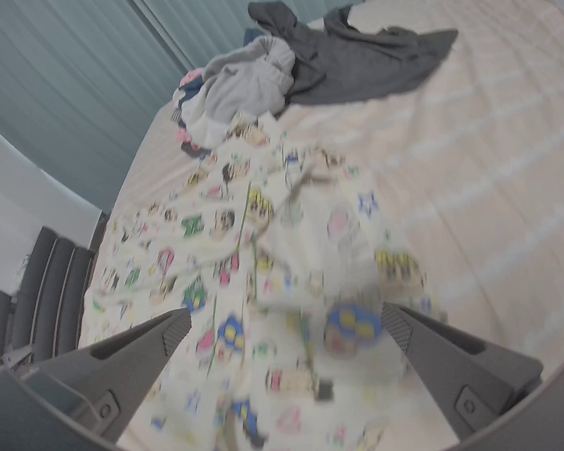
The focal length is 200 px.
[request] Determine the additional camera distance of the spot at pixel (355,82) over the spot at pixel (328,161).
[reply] Looks like 0.043 meters.
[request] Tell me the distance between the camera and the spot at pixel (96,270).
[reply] Somewhere near 0.425 meters.
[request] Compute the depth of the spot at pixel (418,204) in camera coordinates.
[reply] Around 0.179 meters.
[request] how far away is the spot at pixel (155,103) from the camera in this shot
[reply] It's roughly 1.164 meters from the lens.
